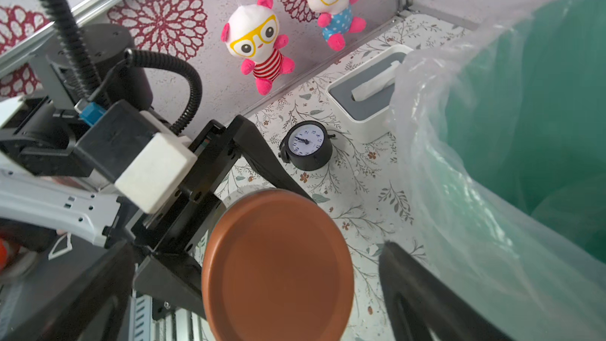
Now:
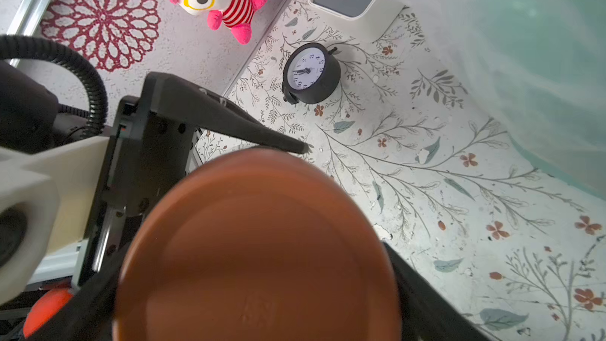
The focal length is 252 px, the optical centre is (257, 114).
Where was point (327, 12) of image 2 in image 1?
[337, 106]
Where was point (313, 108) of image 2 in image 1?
[300, 173]
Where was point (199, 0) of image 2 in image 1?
[243, 48]
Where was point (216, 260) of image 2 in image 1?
[265, 244]
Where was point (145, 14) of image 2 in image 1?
[194, 36]
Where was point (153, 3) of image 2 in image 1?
[203, 30]
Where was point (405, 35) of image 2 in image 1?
[388, 150]
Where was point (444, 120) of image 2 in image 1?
[396, 228]
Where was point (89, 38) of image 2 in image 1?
[141, 33]
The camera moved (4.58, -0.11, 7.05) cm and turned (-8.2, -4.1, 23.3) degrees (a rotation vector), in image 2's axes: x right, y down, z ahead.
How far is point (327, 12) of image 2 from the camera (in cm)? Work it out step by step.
Match in image 1: (337, 106)
Lens distortion: small, but non-square pixels can throw off triangulation
Estimated depth ≈ 38.7 cm
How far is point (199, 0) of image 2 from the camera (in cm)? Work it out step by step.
Match in image 1: (243, 48)
Lens distortion: small, but non-square pixels can throw off triangulation
Estimated depth ≈ 45.3 cm
